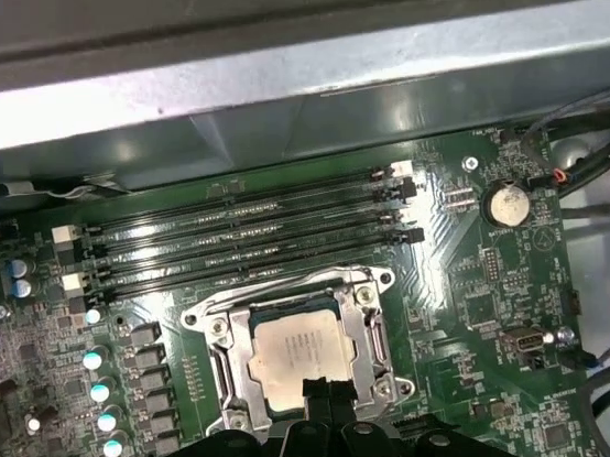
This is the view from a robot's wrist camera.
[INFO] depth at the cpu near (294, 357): 8.0 inches
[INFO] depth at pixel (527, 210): 8.4 inches
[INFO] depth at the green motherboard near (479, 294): 8.6 inches
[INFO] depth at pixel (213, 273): 8.1 inches
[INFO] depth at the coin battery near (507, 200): 8.4 inches
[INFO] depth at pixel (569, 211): 9.4 inches
